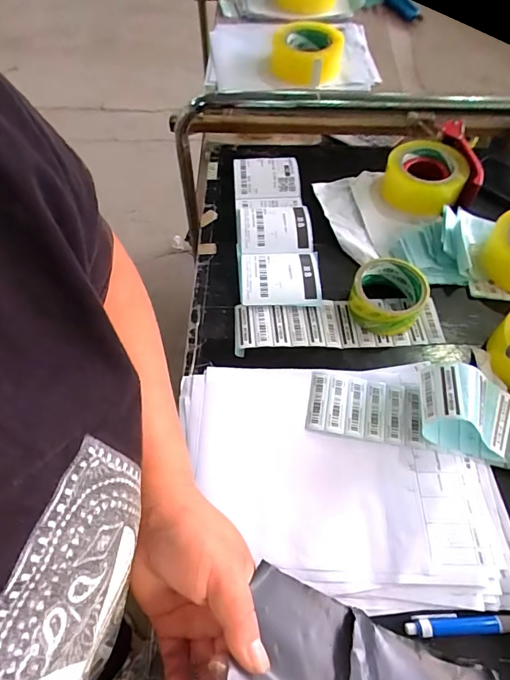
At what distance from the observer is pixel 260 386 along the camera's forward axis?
1.642ft

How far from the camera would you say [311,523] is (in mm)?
429

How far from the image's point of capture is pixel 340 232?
633 mm

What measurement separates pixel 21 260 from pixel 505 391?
497mm

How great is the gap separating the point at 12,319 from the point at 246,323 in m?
0.39

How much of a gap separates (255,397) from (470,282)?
0.34 meters

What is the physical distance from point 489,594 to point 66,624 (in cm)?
37.8

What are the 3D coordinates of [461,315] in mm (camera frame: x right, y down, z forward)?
(270, -32, 564)

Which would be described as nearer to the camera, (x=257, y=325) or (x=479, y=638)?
(x=479, y=638)

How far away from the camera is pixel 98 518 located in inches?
8.02

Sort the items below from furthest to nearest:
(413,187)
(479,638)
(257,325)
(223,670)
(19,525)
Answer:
(413,187), (257,325), (479,638), (223,670), (19,525)

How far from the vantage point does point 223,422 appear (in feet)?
1.57

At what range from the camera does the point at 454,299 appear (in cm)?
58.0

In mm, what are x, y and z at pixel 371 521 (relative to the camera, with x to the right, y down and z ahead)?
(116, 180, 427)

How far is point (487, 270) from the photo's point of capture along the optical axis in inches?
23.15

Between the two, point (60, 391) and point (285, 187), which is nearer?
point (60, 391)

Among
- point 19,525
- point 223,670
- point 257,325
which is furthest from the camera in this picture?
point 257,325

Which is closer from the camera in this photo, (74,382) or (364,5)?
(74,382)

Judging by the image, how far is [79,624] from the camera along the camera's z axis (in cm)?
19.7

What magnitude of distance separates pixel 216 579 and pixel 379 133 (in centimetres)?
78.9

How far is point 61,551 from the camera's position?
0.611ft

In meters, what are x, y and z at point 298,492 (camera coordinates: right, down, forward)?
(0.045, 0.158, 0.444)

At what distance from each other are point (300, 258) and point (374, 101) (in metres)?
0.33
